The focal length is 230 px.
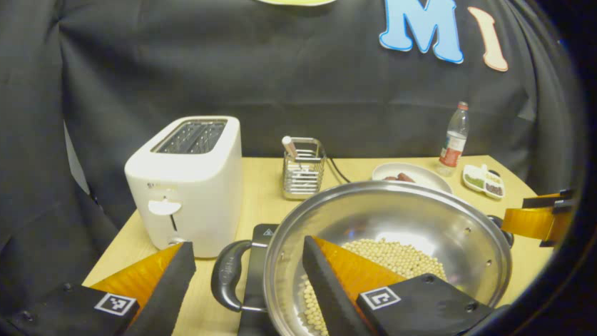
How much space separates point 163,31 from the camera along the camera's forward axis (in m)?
0.377

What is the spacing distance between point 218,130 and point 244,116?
219mm

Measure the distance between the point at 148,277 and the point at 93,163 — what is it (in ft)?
2.346

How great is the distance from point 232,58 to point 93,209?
2.293 ft

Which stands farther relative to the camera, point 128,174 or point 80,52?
point 80,52

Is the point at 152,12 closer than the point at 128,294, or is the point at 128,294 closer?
the point at 128,294

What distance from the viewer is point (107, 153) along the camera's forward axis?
507 mm

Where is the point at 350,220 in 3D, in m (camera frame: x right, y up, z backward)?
(0.067, -0.074, -0.272)

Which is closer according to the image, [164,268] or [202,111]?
[164,268]

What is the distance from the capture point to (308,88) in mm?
562

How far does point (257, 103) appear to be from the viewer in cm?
55.5

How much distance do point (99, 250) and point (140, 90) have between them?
0.630 m

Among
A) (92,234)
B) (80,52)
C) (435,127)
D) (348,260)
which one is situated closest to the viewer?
(348,260)

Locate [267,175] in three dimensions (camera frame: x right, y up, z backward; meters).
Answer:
(-0.078, -0.021, -0.568)

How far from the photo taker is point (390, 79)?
1.935 feet

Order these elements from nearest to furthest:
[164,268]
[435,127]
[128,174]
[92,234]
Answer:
1. [164,268]
2. [128,174]
3. [92,234]
4. [435,127]

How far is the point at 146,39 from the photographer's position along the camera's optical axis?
1.225 feet

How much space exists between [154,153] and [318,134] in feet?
1.523

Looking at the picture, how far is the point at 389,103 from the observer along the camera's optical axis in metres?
0.631

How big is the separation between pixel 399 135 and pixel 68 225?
1.074 meters

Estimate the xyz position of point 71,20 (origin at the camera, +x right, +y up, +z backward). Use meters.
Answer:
(-0.587, 0.462, -0.242)

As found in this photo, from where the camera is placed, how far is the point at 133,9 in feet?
1.034

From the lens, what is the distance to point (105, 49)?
34.4 cm
